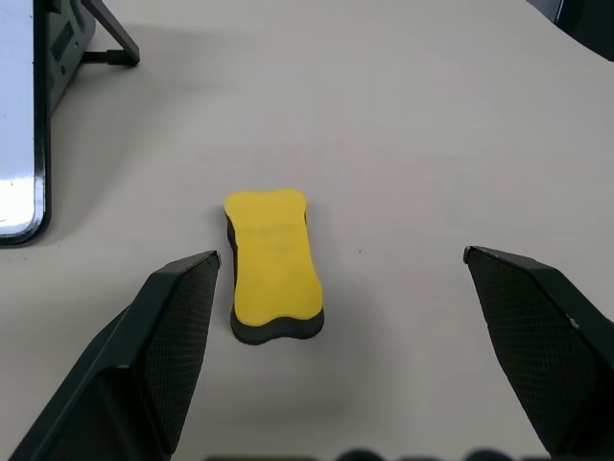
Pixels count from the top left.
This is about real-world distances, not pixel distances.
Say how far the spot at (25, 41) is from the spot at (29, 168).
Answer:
approximately 2.3 in
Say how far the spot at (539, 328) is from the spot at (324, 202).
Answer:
approximately 5.3 in
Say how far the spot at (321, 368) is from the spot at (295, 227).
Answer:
approximately 2.3 in
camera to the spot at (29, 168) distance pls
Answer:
approximately 6.5 in
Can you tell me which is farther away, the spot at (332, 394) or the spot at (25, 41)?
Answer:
the spot at (25, 41)
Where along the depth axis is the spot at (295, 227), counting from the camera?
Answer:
approximately 6.6 in
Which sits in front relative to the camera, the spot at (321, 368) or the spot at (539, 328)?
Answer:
the spot at (539, 328)
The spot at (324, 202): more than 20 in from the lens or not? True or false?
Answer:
false
